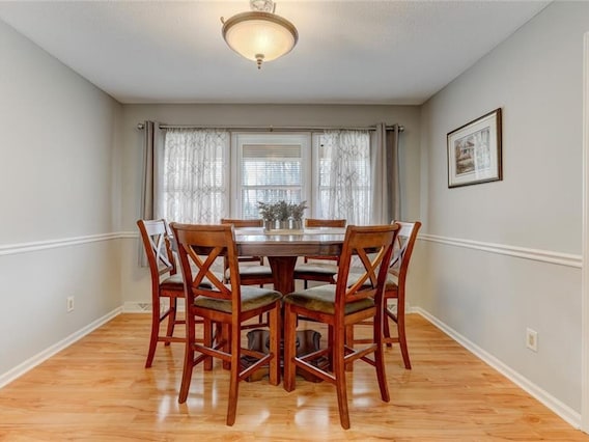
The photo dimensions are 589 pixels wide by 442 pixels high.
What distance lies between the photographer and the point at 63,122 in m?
2.66

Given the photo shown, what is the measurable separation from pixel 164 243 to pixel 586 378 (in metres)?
2.78

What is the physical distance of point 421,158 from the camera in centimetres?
375

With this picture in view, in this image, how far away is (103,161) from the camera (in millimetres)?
3312

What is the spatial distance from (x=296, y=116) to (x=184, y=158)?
1307 mm

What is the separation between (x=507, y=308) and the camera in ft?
7.58

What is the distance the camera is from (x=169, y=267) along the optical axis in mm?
2631

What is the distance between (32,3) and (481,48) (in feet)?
9.76

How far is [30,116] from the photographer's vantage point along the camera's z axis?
229 cm

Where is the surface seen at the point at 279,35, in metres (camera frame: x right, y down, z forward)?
(-0.08, -1.01, 1.82)

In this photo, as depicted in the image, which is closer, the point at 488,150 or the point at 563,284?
the point at 563,284

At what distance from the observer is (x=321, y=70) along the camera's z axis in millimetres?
2829

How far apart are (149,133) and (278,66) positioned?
5.30ft

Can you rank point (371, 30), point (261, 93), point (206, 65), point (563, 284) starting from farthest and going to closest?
point (261, 93)
point (206, 65)
point (371, 30)
point (563, 284)

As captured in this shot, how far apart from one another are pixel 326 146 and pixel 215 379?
2.55 metres

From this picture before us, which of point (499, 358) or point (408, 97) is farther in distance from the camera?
point (408, 97)

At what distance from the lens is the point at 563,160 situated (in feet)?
6.16

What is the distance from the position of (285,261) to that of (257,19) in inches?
55.9

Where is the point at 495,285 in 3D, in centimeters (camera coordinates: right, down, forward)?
(143, 46, 245)

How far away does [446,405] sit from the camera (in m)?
1.91

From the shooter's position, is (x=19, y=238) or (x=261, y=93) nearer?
(x=19, y=238)

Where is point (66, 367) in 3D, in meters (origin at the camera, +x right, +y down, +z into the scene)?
(-1.59, 1.02, 2.27)

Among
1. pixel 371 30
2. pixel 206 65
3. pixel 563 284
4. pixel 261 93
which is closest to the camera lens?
pixel 563 284
